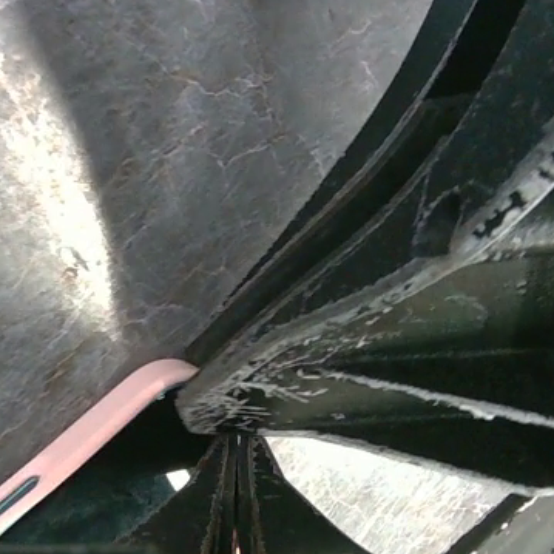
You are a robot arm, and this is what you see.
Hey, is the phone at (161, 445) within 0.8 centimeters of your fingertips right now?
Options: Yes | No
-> No
